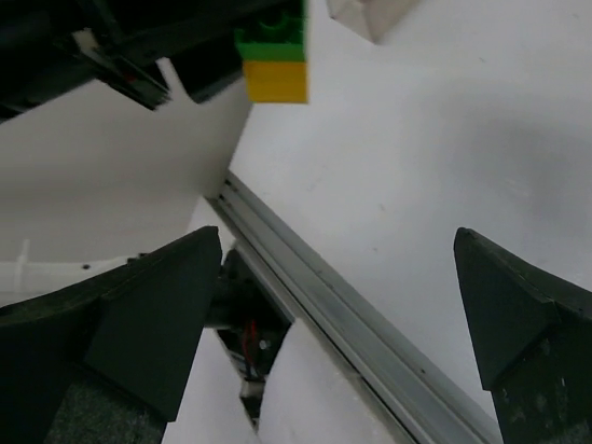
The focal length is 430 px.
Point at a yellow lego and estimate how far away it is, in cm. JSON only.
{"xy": [274, 82], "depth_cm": 20.9}
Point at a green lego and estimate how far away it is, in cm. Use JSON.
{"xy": [272, 37], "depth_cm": 19.1}
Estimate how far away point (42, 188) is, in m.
0.631
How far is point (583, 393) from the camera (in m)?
0.067
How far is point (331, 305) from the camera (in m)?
0.437
